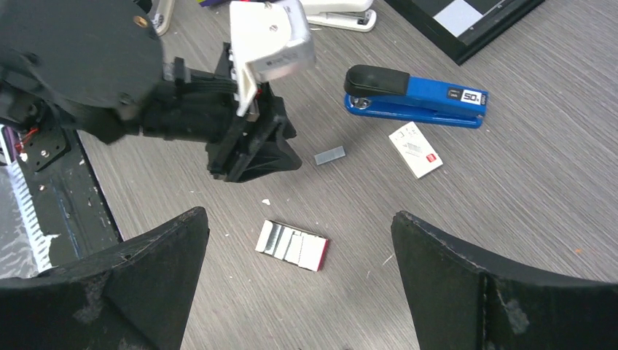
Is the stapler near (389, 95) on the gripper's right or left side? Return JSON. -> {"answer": "right"}
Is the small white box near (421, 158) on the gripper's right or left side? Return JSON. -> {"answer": "right"}
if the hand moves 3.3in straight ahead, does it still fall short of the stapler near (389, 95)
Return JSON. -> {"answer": true}
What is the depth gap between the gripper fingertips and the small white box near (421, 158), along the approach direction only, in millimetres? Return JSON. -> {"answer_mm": 145}
